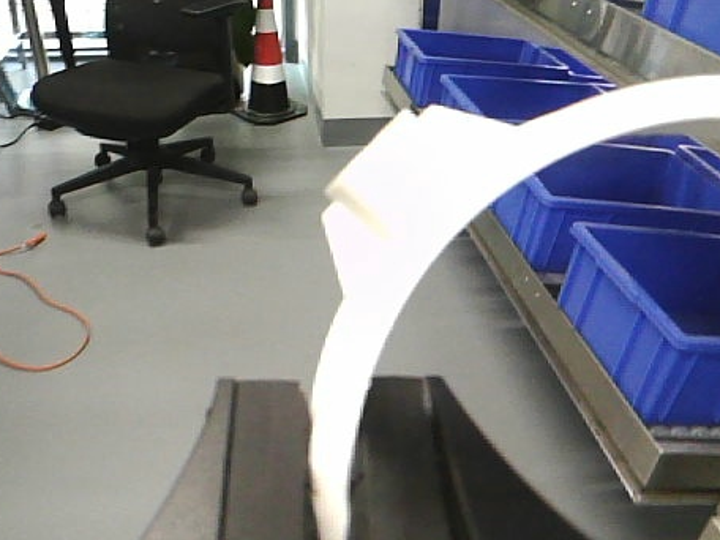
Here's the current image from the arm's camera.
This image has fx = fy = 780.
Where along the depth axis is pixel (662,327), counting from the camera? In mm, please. 1119 mm
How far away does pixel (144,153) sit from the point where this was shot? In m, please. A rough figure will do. 2.39 m
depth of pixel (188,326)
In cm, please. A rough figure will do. 192 cm
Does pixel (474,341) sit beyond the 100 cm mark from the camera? Yes
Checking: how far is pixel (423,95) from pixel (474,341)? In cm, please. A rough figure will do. 77 cm
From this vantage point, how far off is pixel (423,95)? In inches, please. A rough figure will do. 89 in
